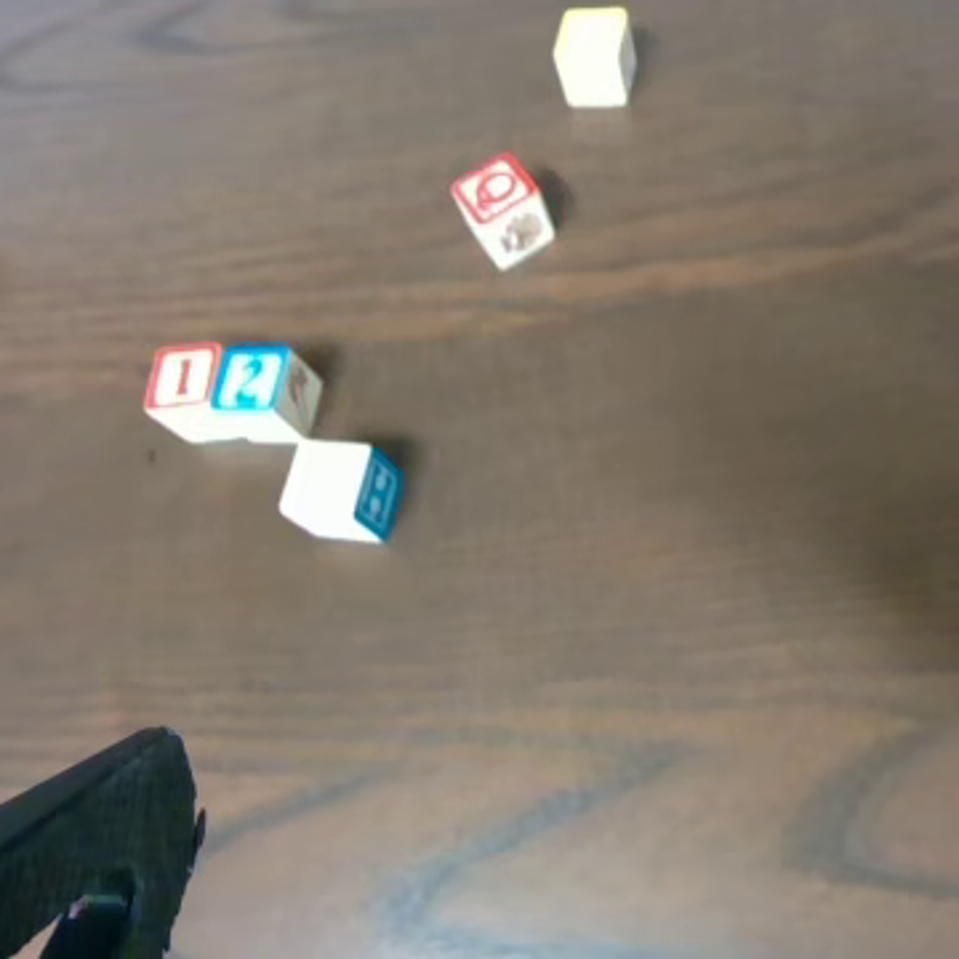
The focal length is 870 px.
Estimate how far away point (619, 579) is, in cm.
31.8
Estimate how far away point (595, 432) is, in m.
0.343
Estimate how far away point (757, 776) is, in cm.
28.2
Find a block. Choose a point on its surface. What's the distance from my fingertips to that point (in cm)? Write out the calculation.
Where the fingertips would meet: pixel (600, 793), depth ~ 9.5 cm
Block: pixel (339, 496), depth ~ 31.9 cm
Ahead = object depth - fingertip depth = 31.9 - 9.5 = 22.4 cm
Right of the fingertips ~ -9.7 cm
Down from the fingertips ~ -2.7 cm
Straight-line distance = sqrt(ahead**2 + right**2 + down**2) = sqrt(22.4**2 + (-9.7)**2 + (-2.7)**2) = 24.6 cm
